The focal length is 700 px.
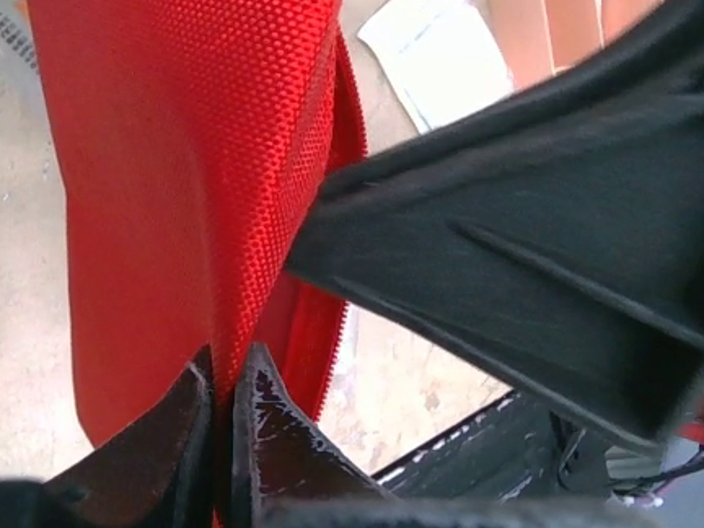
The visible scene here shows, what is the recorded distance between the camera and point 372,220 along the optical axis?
13.7 centimetres

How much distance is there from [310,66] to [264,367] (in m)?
0.058

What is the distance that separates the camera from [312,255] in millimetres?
142

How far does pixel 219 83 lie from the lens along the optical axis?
0.102m

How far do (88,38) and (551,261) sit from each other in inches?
3.77

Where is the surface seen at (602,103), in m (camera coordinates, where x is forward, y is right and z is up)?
(0.127, 0.043, 0.028)

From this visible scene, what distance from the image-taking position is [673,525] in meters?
0.661

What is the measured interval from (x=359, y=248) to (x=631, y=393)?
57mm

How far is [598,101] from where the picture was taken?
0.129 meters

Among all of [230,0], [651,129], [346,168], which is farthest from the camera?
[346,168]

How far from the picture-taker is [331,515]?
1.38 inches

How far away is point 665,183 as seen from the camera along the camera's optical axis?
0.413 feet

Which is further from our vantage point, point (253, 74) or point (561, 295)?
point (561, 295)

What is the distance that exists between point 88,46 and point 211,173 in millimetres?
43

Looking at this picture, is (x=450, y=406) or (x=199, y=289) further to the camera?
(x=450, y=406)

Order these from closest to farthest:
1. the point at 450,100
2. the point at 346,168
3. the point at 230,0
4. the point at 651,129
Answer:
1. the point at 230,0
2. the point at 651,129
3. the point at 346,168
4. the point at 450,100

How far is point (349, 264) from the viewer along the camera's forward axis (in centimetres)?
14.2

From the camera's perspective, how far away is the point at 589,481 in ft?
1.889

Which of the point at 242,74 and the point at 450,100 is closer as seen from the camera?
the point at 242,74

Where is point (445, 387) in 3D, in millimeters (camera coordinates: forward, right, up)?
(481, 61, -82)

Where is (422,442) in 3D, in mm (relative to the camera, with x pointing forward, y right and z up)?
(467, 45, -116)

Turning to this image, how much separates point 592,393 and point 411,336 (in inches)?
12.66
